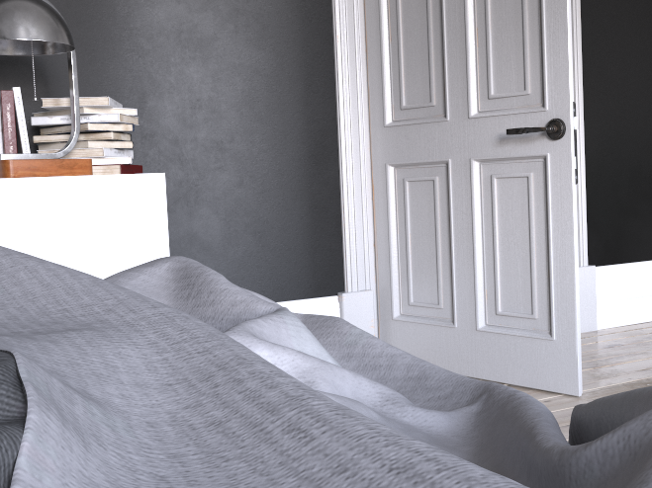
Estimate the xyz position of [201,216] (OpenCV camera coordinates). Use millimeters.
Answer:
(-506, -112, 3621)

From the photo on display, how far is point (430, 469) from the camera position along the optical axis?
1.28 feet

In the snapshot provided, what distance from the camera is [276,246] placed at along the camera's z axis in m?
3.76

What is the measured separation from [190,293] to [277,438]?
67 cm

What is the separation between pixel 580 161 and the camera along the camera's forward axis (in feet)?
14.5

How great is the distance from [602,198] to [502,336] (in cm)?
145

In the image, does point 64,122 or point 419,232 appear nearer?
point 64,122

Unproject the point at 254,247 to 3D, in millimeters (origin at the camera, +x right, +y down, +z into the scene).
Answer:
(-298, 14, 3724)

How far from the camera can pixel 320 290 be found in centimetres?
386

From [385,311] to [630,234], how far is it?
5.13 ft

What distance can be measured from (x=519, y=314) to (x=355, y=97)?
4.03ft

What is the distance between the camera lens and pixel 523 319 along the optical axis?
3360mm

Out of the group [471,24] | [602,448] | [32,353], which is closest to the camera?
[602,448]

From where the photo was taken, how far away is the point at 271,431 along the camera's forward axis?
0.51 m

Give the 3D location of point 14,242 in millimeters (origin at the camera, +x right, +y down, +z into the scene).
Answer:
(-933, -5, 2709)

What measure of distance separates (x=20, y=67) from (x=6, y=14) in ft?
2.24

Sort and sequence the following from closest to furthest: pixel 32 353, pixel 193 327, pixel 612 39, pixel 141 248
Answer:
pixel 32 353, pixel 193 327, pixel 141 248, pixel 612 39

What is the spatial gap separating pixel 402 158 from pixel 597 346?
1318mm

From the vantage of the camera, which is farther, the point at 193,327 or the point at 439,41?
the point at 439,41

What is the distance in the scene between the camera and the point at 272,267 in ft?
12.3

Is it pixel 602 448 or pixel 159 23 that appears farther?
pixel 159 23

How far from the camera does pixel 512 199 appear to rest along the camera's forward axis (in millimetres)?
3357

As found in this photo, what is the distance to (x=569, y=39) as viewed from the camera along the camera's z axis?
10.1 ft
